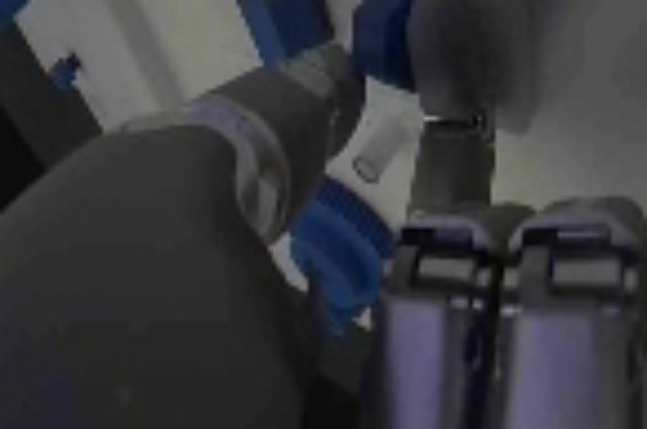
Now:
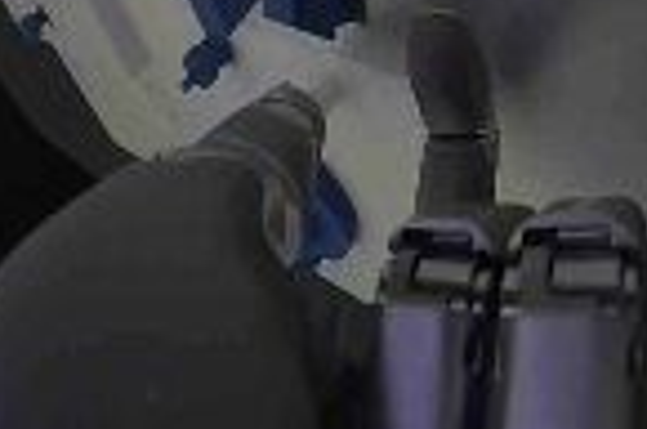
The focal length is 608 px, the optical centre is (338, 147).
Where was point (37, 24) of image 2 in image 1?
[69, 70]
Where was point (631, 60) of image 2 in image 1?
out of view
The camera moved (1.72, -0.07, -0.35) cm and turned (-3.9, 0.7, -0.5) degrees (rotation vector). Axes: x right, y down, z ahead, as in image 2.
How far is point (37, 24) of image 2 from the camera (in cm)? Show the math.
Same point in image 1: (69, 70)
Lens distortion: too large to triangulate
Depth ≈ 30.3 cm
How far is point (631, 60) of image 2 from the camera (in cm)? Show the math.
Same point in image 1: out of view, so can't triangulate
Depth ≈ 11.4 cm
